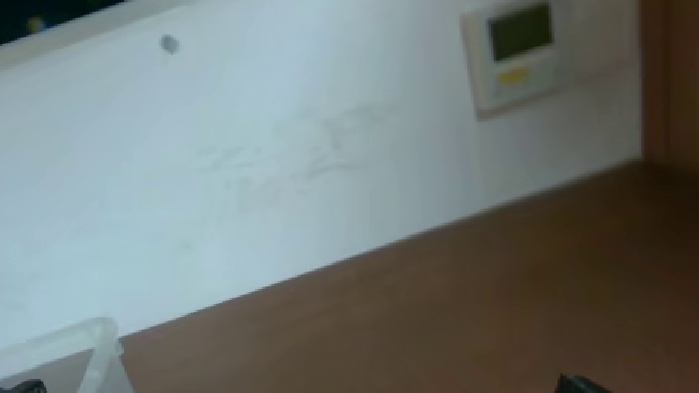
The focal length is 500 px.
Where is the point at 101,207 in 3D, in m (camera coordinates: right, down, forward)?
(-0.306, 0.013, 0.580)

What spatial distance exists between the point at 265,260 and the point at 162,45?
29.4 cm

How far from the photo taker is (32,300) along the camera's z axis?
59.3 cm

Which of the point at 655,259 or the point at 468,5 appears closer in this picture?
the point at 655,259

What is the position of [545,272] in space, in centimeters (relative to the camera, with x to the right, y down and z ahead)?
(20.4, 8.2, 54.7)

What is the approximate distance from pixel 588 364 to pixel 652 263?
0.522ft

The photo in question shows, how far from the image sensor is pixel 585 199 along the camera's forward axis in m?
0.674

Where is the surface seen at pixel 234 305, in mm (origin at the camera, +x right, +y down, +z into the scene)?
(-155, 146, 649)

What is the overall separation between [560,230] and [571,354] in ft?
0.709

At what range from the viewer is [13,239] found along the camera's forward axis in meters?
0.565

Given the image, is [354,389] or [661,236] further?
[661,236]

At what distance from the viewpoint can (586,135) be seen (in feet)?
2.319

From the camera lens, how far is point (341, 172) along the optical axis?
640 millimetres

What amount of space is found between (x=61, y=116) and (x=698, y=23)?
28.93 inches

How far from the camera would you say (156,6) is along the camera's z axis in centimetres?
53.1

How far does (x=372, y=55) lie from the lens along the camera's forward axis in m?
0.604

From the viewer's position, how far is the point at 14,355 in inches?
15.56

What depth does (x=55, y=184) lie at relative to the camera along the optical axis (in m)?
0.559

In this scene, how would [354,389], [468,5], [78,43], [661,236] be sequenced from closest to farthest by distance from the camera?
1. [354,389]
2. [78,43]
3. [661,236]
4. [468,5]

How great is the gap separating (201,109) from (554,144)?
0.463 metres

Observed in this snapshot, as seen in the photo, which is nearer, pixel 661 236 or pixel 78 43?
pixel 78 43

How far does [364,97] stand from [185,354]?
379mm

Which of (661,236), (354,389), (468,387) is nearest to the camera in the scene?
(468,387)
